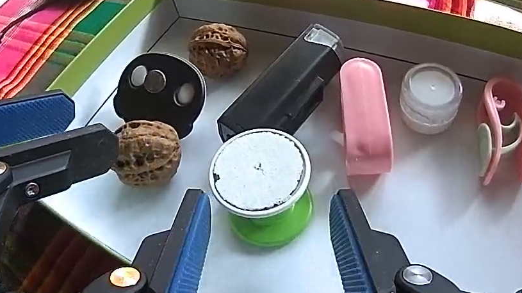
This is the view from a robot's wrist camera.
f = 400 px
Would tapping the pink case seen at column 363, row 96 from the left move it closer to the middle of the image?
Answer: no
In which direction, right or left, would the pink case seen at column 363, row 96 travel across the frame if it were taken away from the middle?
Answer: right
